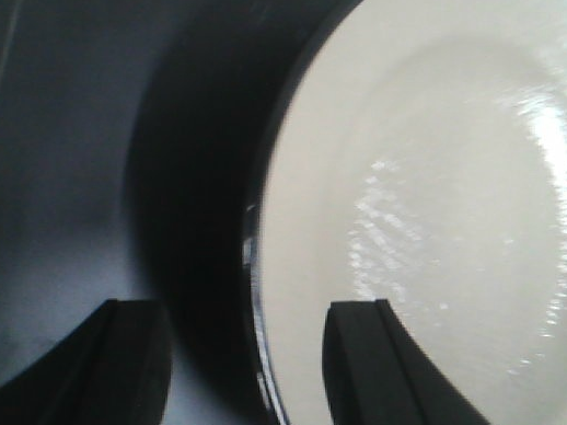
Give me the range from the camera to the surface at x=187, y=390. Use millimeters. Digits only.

183

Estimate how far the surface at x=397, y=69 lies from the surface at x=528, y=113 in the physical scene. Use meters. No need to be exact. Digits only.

0.08

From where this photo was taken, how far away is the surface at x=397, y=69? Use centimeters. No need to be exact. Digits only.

20

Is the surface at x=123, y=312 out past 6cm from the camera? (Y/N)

Y.

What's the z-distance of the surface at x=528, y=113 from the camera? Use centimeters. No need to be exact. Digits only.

24

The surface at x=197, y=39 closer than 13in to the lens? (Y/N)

Y.

